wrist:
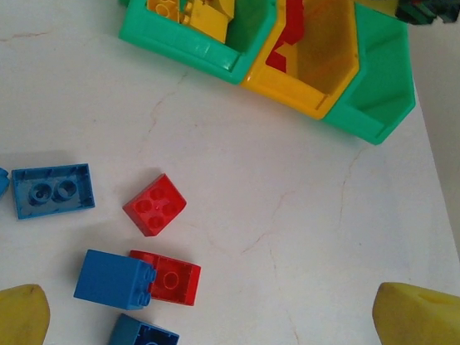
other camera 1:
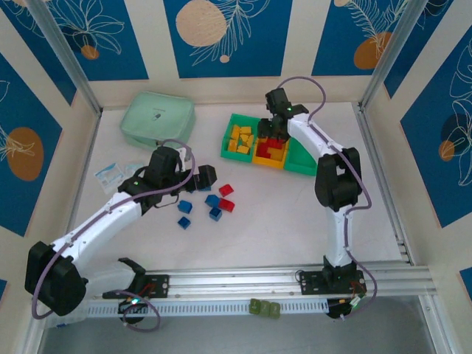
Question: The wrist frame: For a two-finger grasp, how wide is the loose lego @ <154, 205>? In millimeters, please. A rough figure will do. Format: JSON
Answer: {"result_mm": 44}

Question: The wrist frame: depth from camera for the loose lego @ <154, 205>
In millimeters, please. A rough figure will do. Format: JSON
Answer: {"result_mm": 257}

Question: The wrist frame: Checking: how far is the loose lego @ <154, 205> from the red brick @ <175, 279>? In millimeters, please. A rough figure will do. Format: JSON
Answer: {"result_mm": 60}

